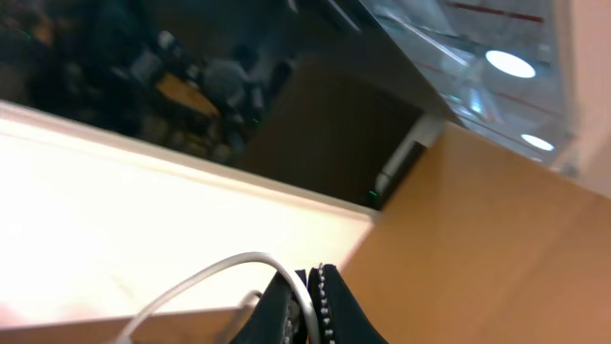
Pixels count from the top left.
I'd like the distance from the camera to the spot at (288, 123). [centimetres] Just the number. 74.7
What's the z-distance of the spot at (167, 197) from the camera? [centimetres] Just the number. 57.3
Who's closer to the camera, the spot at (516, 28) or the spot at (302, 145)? spot at (302, 145)
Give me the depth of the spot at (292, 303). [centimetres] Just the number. 7.9
